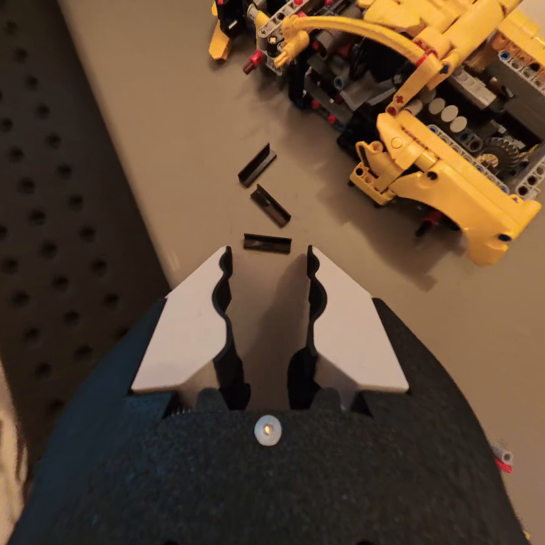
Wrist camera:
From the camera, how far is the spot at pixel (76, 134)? ~14.5 centimetres
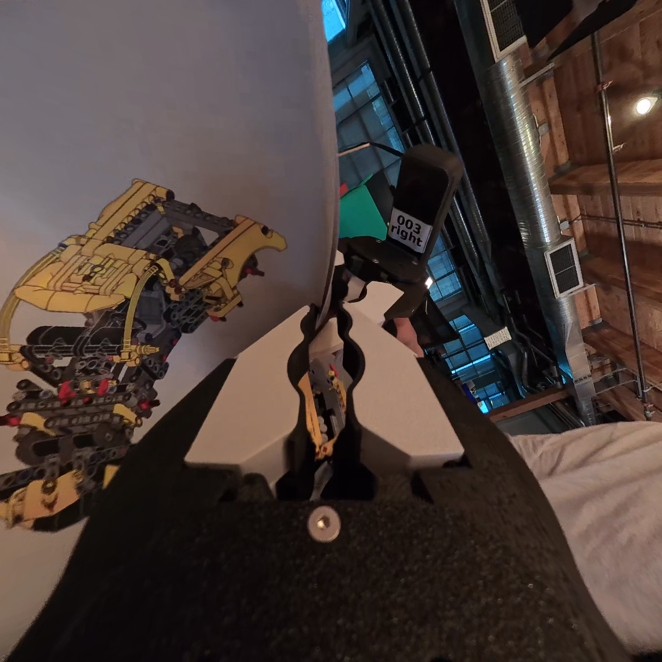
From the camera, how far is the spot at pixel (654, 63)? ~224.7 centimetres
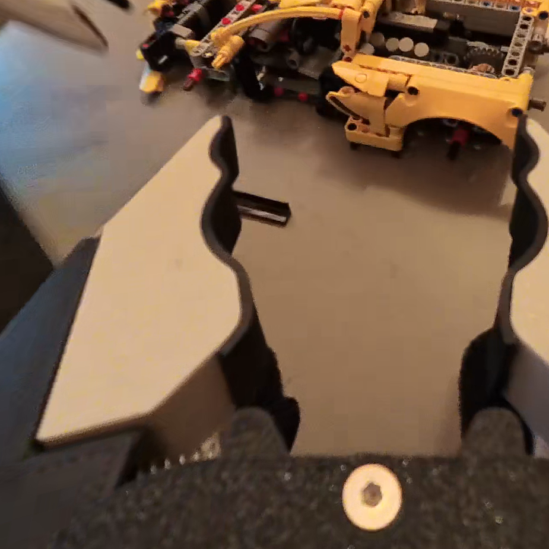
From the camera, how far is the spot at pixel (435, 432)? ~17.8 centimetres
